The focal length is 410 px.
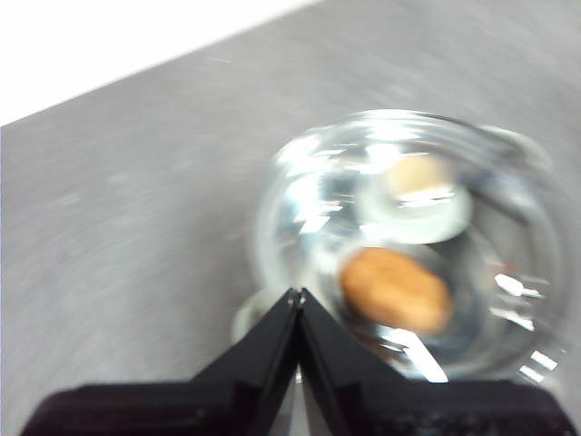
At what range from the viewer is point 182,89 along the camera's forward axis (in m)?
0.646

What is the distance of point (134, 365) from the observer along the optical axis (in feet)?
1.371

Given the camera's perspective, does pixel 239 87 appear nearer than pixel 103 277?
No

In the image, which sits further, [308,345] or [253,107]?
[253,107]

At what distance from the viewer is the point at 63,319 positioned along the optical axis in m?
0.452

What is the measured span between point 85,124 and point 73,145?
0.042 metres

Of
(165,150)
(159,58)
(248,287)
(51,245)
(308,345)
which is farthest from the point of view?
(159,58)

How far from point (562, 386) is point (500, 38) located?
520mm

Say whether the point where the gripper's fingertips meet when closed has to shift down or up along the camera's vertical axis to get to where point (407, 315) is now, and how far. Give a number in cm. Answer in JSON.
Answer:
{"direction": "down", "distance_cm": 5.1}

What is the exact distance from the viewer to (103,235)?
1.669 ft

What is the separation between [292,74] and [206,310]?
0.392 meters

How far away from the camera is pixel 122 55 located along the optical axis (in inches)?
25.43

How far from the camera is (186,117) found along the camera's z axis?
2.009 feet

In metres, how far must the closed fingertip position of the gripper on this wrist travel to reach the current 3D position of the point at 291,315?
0.023

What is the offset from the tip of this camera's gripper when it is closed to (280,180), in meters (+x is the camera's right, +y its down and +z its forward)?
(-0.015, -0.060, 0.224)

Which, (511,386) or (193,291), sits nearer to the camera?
(511,386)

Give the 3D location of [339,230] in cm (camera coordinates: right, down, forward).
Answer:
(4.2, 1.1, 40.2)

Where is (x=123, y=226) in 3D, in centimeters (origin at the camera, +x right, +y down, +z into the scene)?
(-21.6, 1.0, 51.4)

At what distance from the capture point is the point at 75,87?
64.4cm

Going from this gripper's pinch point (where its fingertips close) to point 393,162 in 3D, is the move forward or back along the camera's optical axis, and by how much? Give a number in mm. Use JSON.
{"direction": "forward", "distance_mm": 155}

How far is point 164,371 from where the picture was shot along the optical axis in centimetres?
41.3

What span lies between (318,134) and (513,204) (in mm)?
176

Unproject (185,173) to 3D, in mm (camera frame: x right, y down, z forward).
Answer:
(-150, -61, 555)

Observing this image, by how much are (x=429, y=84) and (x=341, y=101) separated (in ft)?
0.431

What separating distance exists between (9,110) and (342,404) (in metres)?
0.725

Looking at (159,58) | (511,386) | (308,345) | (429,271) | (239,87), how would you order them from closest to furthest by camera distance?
(511,386) → (308,345) → (429,271) → (239,87) → (159,58)

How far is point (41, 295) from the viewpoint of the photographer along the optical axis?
47.0 centimetres
